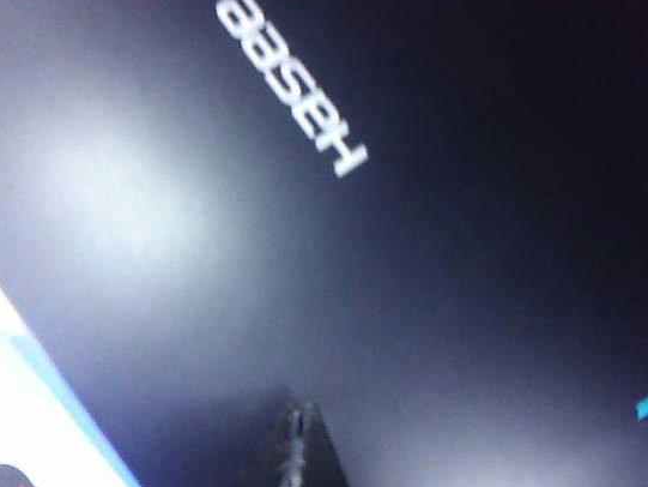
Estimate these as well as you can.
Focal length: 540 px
**How far forward until the jaws are level with the lid at 355,215, in inches?**
around 1.7 inches

**Left/right offset of the lid at 355,215 with respect to the end effector, in inches?**
right: 0.4 inches

**The lid at 355,215 - up or down from the gripper axis in the wrist image?**
up

